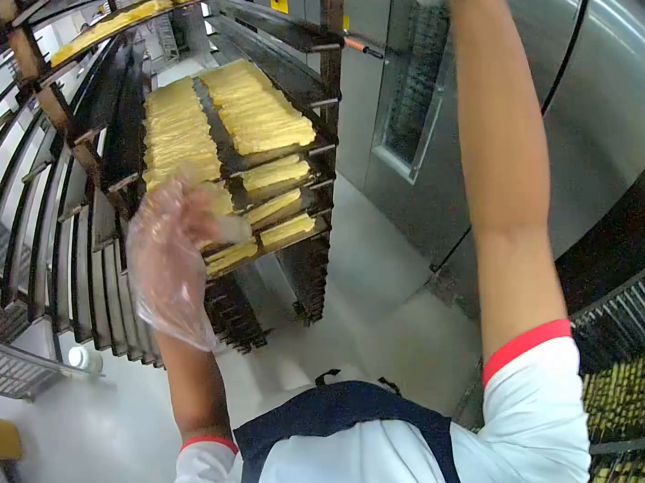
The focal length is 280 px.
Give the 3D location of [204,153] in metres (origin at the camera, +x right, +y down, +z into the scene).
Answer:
(-0.196, -0.151, 0.426)

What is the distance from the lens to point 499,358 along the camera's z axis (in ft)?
0.572

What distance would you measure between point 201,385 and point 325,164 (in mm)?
434

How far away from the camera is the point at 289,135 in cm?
44.3

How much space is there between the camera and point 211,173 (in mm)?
416

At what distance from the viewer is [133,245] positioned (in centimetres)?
22.0

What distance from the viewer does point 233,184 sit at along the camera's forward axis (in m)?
0.511

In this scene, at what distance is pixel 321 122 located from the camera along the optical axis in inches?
18.32

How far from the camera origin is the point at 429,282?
1632mm

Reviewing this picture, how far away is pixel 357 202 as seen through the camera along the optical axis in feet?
6.453

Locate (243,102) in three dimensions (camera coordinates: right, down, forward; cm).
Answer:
(-15.7, -28.7, 50.8)

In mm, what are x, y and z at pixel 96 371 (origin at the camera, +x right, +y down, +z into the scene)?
(-1295, 733, 1087)

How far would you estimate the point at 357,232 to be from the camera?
1.887 m
